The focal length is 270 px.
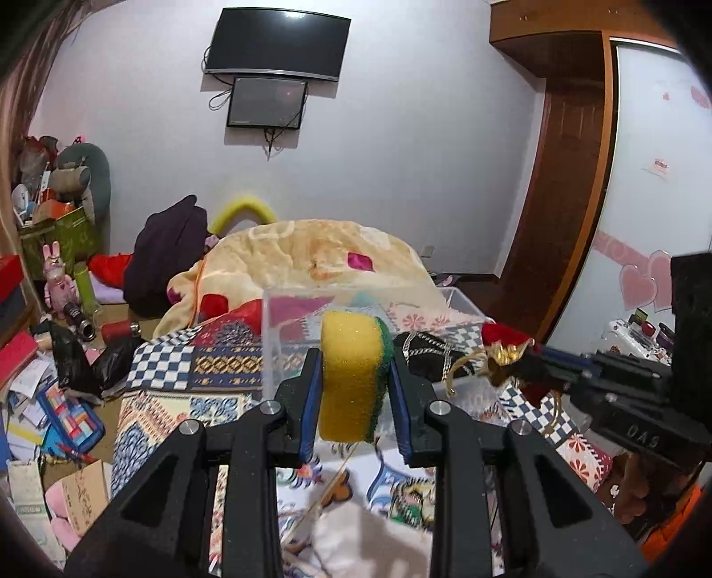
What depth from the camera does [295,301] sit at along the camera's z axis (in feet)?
1.02

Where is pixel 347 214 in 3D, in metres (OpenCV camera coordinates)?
(-0.058, -0.451, 1.668)

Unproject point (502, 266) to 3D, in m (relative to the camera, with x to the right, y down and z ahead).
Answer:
(1.369, -0.193, 2.304)

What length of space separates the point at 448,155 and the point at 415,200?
41.5 cm

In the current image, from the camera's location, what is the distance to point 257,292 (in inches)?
25.97

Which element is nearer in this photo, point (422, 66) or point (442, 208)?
point (422, 66)

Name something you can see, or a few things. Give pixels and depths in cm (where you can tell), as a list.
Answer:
- clear plastic bin (454, 311)
- patchwork quilt (187, 369): 25.9 cm
- wardrobe (579, 178): 139.9 cm
- white cloth (365, 538)
- folded cream blanket (312, 254): 80.4 cm

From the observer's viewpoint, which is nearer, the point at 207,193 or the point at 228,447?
the point at 228,447

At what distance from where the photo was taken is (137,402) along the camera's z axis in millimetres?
199

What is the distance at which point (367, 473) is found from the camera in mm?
198

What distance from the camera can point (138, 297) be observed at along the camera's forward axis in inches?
24.08

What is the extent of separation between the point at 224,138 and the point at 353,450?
1542 millimetres

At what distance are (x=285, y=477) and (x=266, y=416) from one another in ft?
0.55

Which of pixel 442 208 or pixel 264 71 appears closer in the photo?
pixel 264 71

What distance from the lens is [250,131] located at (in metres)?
1.23

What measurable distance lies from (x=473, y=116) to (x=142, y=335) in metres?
2.22

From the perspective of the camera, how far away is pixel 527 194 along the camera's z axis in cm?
193.8

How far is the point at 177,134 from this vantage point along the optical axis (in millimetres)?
1076
